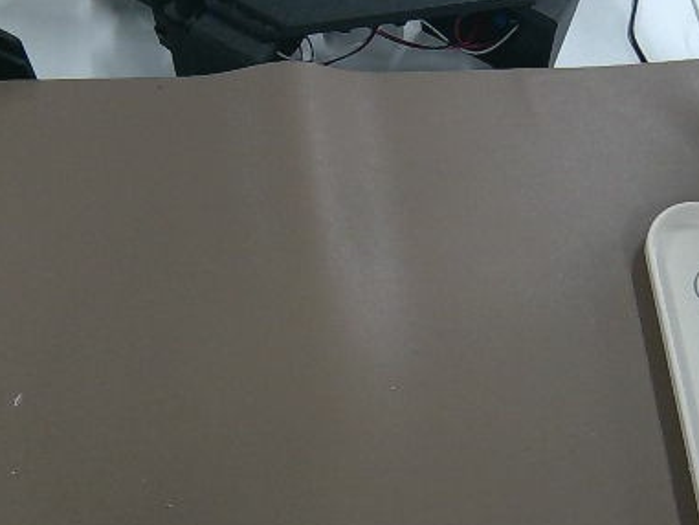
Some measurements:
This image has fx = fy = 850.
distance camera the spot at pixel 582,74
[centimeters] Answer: 55.4
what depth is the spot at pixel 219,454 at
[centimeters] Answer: 43.1
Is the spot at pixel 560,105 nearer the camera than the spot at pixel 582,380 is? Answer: No
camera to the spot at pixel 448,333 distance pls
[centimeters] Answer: 46.7
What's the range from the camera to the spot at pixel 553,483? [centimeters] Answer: 43.2
